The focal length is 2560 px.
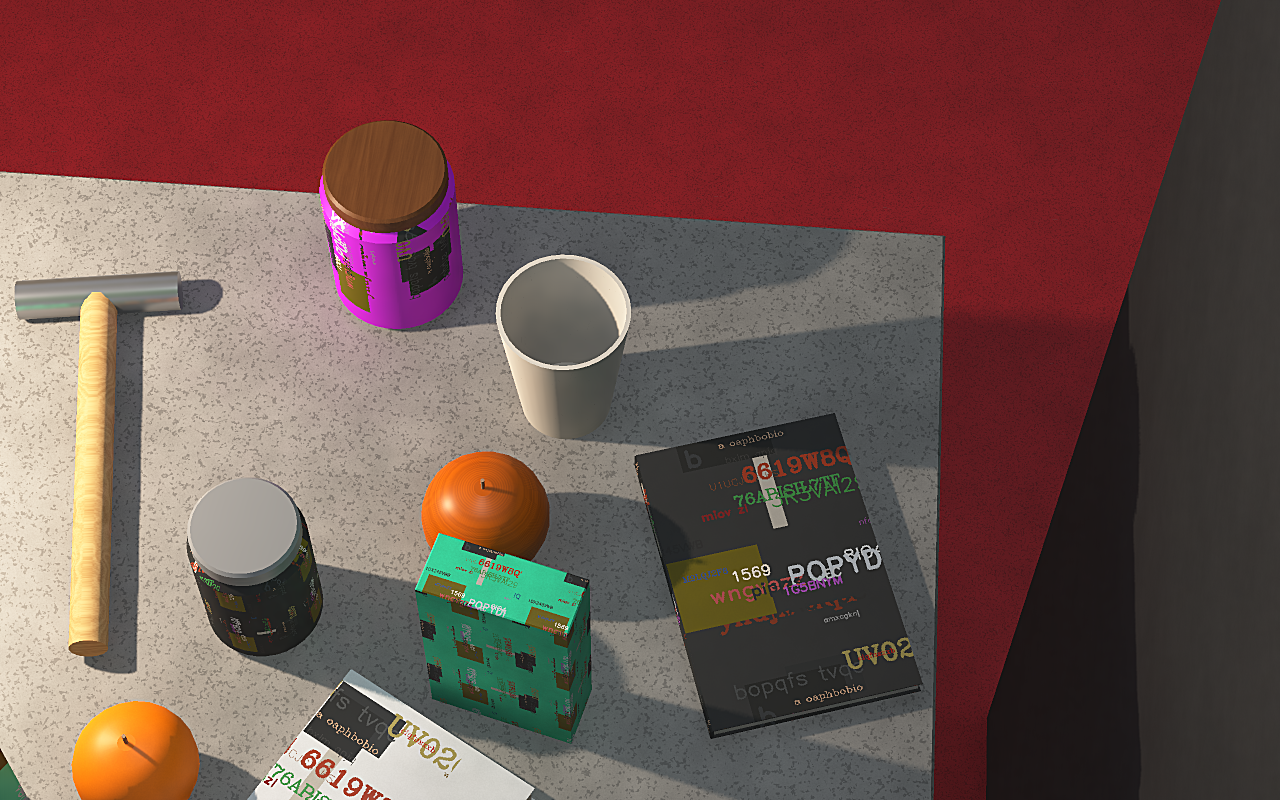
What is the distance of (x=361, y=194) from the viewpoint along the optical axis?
1652 millimetres

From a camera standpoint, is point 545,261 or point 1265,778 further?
point 545,261

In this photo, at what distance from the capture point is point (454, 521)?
5.273 ft

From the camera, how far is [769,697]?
1611 millimetres

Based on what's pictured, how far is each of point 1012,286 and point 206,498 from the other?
1435 millimetres

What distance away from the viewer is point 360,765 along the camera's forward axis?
1576mm

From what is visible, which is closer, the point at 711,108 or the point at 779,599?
the point at 779,599

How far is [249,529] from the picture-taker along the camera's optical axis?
1.55 metres

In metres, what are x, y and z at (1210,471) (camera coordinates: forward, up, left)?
(1.499, -0.042, -0.334)

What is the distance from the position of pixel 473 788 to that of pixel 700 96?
4.913ft

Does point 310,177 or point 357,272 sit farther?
point 310,177

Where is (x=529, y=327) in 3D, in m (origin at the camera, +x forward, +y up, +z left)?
(1.692, 0.048, 0.073)

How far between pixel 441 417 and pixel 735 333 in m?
0.21

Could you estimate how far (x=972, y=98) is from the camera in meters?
2.94

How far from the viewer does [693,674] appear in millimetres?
1627

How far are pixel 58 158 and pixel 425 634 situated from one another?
1.51 metres

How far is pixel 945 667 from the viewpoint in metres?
2.59
